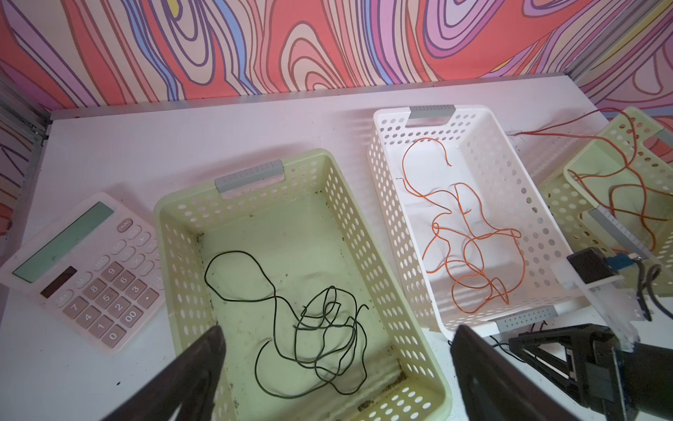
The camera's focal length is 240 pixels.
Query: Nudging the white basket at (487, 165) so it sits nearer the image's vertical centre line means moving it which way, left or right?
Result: left
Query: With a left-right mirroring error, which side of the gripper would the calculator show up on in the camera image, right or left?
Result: right
